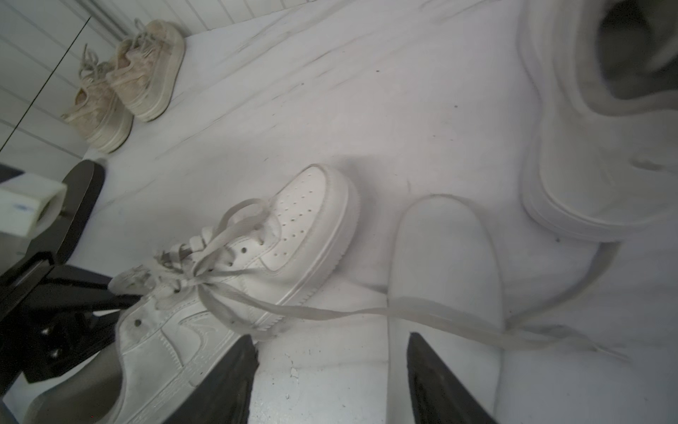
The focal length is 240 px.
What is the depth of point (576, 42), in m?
0.132
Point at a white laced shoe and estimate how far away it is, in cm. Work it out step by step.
Location: (269, 257)
Opposite edges: (179, 245), (254, 337)
Size in pixels = √((254 − 179)² + (337 − 245)²) = 119 px
Physical size ≈ 9.2 cm
Depth = focal length × physical size ÷ size in pixels = 240 × 9.2 ÷ 119 = 18.6 cm
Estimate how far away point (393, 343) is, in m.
0.199
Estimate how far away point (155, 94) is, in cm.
45.9
